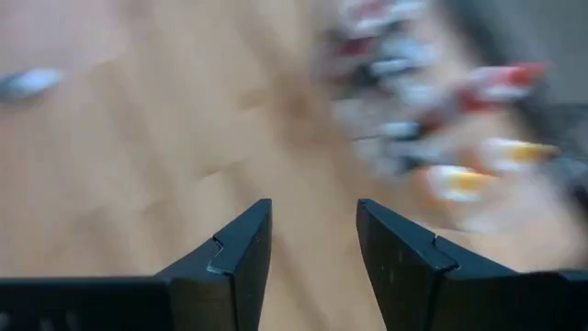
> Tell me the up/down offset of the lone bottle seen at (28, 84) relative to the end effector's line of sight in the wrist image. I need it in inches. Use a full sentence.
Seen from the wrist camera, the lone bottle seen at (28, 84) sits off the gripper axis vertically, at 1.1 inches up.
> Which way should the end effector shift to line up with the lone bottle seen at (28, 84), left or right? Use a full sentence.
To line up with the lone bottle seen at (28, 84), the gripper must shift left.
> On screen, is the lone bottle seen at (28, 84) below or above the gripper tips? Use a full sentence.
The lone bottle seen at (28, 84) appears above the gripper tips in the photo.
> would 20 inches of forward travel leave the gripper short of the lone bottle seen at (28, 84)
no
